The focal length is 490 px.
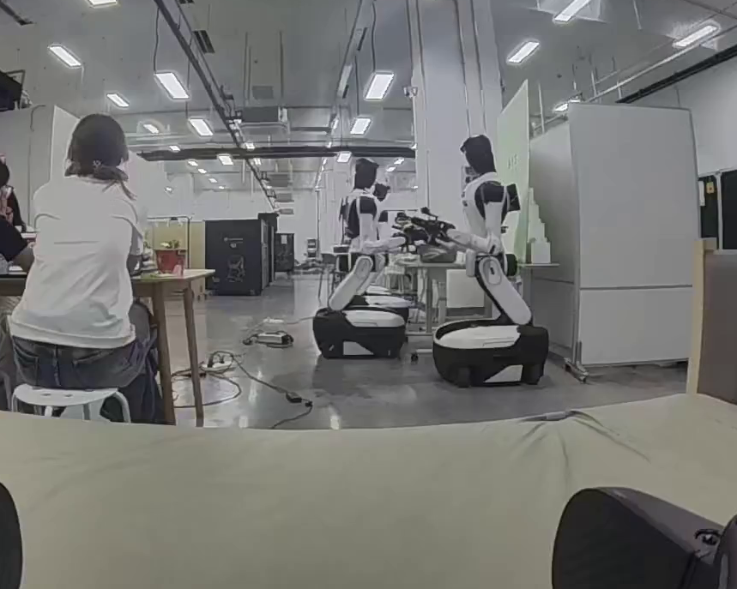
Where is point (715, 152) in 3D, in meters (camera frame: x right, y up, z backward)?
(5.325, 1.972, -6.074)

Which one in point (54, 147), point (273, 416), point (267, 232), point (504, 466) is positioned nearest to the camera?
point (504, 466)

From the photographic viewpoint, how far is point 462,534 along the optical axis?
57.8 cm

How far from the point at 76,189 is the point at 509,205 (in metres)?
2.37

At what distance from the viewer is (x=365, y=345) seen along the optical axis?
3.63 metres

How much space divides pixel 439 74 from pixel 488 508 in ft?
19.45

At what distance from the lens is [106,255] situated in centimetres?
122.9

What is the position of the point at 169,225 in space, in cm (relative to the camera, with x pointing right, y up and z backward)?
(-296.5, 101.5, -682.7)

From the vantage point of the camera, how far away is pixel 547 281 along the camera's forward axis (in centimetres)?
351.4

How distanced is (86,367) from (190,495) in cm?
73.2

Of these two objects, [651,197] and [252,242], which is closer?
[651,197]

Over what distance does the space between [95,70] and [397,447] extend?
8570 mm

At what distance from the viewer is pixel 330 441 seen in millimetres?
900

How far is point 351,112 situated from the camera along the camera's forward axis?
7.98 metres

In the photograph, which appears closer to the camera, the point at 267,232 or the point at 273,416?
the point at 273,416

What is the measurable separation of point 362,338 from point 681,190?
250.4cm

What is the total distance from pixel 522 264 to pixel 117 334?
2.83 meters

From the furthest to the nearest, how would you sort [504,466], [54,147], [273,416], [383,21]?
[383,21]
[54,147]
[273,416]
[504,466]

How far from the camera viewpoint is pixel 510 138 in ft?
12.44

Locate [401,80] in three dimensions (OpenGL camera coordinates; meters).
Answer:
(0.598, 3.319, -7.147)

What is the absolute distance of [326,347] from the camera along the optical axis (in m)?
3.65

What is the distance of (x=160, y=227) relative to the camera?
6778 millimetres

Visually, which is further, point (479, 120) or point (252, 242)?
point (252, 242)
